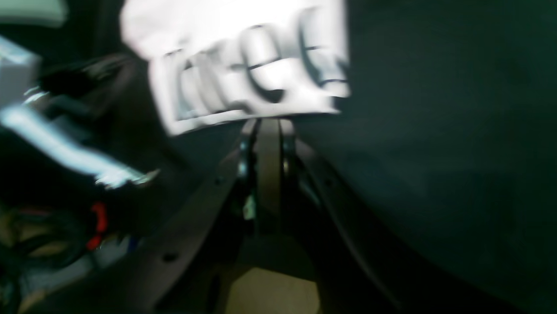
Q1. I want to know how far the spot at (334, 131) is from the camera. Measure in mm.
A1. 217

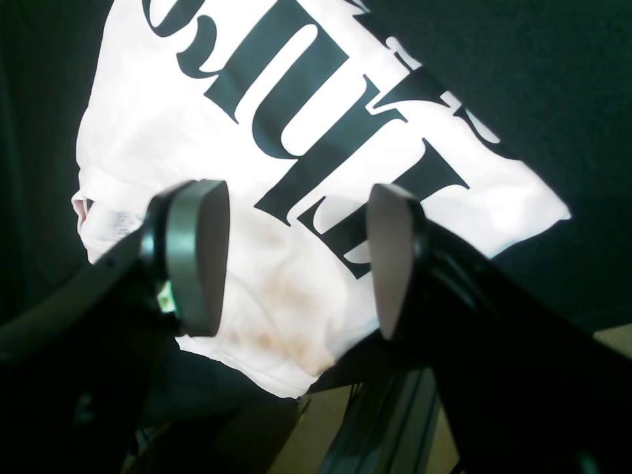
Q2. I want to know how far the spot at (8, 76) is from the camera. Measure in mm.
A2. 314

